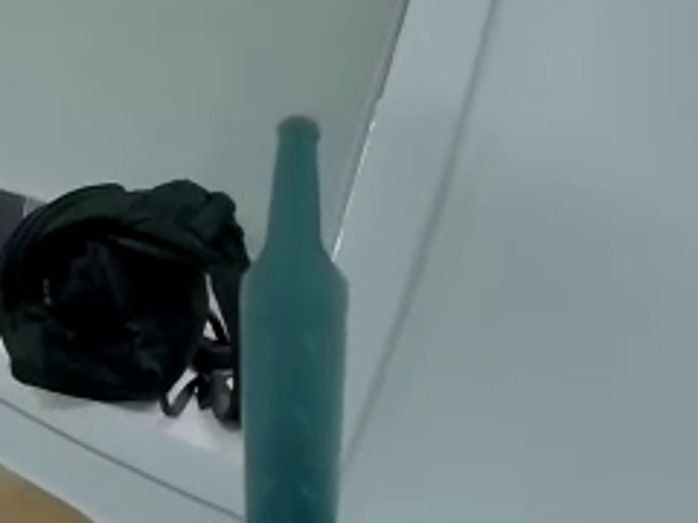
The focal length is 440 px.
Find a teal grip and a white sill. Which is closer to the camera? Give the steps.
Teal grip: at (295, 303), depth ≈ 9.2 cm
White sill: at (184, 451), depth ≈ 62.9 cm
Compare the depths: 9.2 < 62.9
Answer: teal grip
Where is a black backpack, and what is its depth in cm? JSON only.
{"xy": [100, 286], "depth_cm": 56.2}
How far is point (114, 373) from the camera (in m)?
0.605
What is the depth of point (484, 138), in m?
0.452
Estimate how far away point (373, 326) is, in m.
0.520
